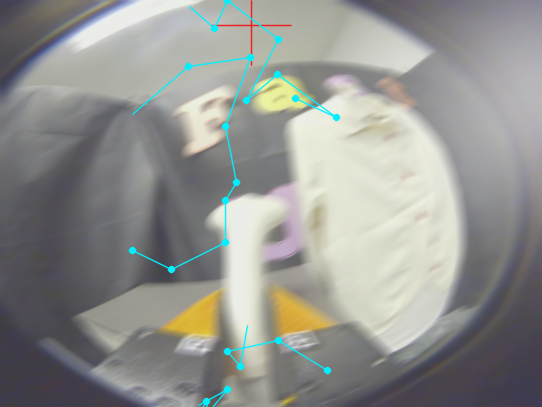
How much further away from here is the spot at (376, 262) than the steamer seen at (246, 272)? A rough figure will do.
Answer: About 15 cm
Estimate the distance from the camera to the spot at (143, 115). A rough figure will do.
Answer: About 66 cm
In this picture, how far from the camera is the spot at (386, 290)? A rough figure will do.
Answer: About 27 cm
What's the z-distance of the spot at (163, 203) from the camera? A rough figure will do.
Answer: About 60 cm
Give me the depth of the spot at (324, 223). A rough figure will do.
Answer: About 31 cm
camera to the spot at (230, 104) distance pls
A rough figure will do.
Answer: About 68 cm
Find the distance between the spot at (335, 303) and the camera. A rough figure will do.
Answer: About 23 cm
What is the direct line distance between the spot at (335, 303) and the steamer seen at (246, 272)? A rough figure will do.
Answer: About 19 cm
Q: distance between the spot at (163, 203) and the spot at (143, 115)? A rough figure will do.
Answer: About 57 cm
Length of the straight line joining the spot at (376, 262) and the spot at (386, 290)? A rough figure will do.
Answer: About 8 cm
